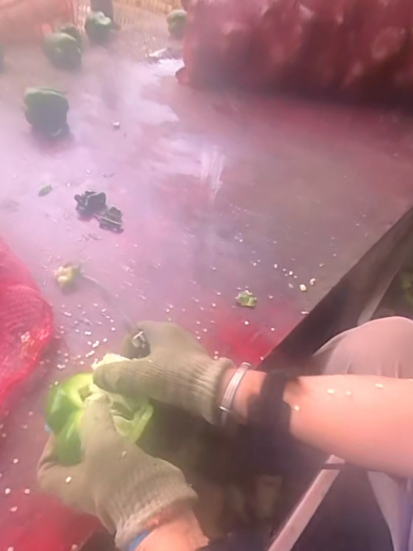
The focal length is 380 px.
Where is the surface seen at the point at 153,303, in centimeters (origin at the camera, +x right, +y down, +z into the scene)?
(-6.9, 3.7, 50.2)

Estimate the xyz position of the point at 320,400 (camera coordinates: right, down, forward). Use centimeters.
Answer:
(9.2, 10.1, 30.7)

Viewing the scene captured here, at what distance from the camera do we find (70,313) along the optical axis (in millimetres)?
489

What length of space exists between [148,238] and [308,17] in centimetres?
64.2

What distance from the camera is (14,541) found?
32.3 cm

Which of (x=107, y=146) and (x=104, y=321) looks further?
(x=107, y=146)

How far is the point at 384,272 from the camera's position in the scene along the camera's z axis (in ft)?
2.064

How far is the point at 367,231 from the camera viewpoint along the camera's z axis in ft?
2.001

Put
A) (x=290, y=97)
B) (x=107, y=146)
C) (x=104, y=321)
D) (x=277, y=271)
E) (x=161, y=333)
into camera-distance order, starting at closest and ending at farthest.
1. (x=161, y=333)
2. (x=104, y=321)
3. (x=277, y=271)
4. (x=107, y=146)
5. (x=290, y=97)

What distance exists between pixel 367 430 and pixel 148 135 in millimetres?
689

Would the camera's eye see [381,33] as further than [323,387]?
Yes

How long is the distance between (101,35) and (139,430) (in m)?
1.255

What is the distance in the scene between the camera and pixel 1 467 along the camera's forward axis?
0.362 metres

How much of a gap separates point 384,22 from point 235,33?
0.306 m

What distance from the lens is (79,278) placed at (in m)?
0.521

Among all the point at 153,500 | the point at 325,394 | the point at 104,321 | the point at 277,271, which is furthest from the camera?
the point at 277,271

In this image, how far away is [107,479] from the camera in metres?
0.273

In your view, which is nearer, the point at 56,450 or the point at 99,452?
the point at 99,452

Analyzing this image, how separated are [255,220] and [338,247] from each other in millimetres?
135

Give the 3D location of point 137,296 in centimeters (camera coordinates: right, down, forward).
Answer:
(-9.1, 2.9, 50.9)

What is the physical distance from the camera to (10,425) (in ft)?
1.280

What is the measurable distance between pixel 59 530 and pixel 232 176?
0.584 metres

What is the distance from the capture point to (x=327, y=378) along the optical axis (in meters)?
0.321
